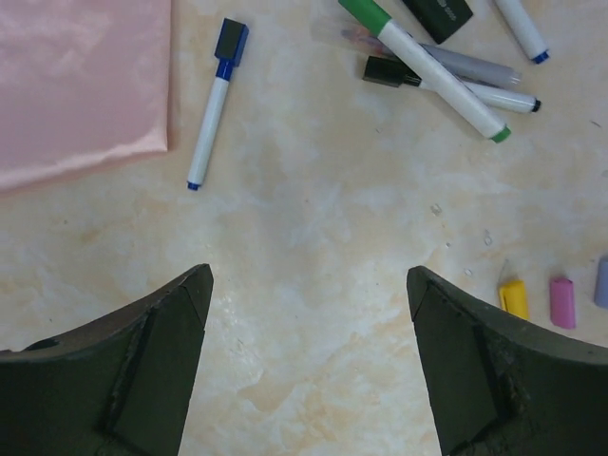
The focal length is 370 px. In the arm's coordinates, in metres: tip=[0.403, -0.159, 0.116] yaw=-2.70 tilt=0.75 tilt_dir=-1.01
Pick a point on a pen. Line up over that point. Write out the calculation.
Pen: pixel (233, 35)
Spot straight below the gripper: (328, 238)
Error right in the image ~ -0.054 m
Error up in the image ~ 0.122 m
Image right, in the arm's axes = (cos(yaw), sin(yaw)) = (cos(-2.70), sin(-2.70)) = (-0.904, -0.427)
Image up, in the arm's axes = (-sin(yaw), cos(yaw)) = (0.427, -0.904)
Move = error right * image right + error up * image up = -0.054 * (-0.904, -0.427) + 0.122 * (0.427, -0.904) = (0.101, -0.087) m
Target = tip + move = (0.403, -0.159) + (0.101, -0.087) = (0.504, -0.246) m
Length of the move = sqrt(0.101**2 + (-0.087)**2) = 0.133 m
Lined up before moving (within 0.02 m)? 0.133 >= 0.02, so no
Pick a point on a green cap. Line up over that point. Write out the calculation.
Green cap: pixel (368, 13)
Spot straight below the gripper: (328, 238)
Error right in the image ~ 0.023 m
Error up in the image ~ 0.128 m
Image right, in the arm's axes = (cos(yaw), sin(yaw)) = (cos(-2.70), sin(-2.70)) = (-0.904, -0.427)
Image up, in the arm's axes = (-sin(yaw), cos(yaw)) = (0.427, -0.904)
Move = error right * image right + error up * image up = 0.023 * (-0.904, -0.427) + 0.128 * (0.427, -0.904) = (0.034, -0.126) m
Target = tip + move = (0.403, -0.159) + (0.034, -0.126) = (0.437, -0.285) m
Length of the move = sqrt(0.034**2 + (-0.126)**2) = 0.131 m
Lined up before moving (within 0.02 m)? 0.131 >= 0.02, so no
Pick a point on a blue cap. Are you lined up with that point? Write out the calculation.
Blue cap: pixel (539, 59)
Spot straight below the gripper: (328, 238)
Error right in the image ~ 0.120 m
Error up in the image ~ 0.107 m
Image right, in the arm's axes = (cos(yaw), sin(yaw)) = (cos(-2.70), sin(-2.70)) = (-0.904, -0.427)
Image up, in the arm's axes = (-sin(yaw), cos(yaw)) = (0.427, -0.904)
Move = error right * image right + error up * image up = 0.120 * (-0.904, -0.427) + 0.107 * (0.427, -0.904) = (-0.063, -0.148) m
Target = tip + move = (0.403, -0.159) + (-0.063, -0.148) = (0.340, -0.307) m
Length of the move = sqrt((-0.063)**2 + (-0.148)**2) = 0.161 m
Lined up (within 0.02 m)? 0.161 >= 0.02, so no
